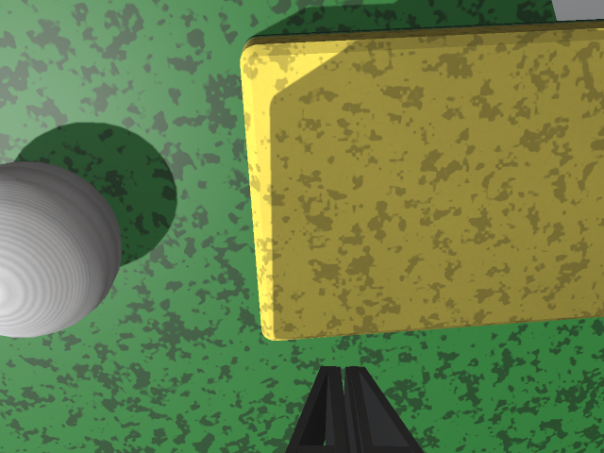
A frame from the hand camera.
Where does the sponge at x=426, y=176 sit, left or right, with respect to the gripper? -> Right
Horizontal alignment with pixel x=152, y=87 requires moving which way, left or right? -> Left
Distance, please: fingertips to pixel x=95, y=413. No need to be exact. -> 9 centimetres
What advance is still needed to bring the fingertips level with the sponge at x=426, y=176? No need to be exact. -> 2 centimetres
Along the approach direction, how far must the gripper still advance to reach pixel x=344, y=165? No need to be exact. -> 2 centimetres
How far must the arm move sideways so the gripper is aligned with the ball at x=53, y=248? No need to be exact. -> Left by 6 centimetres
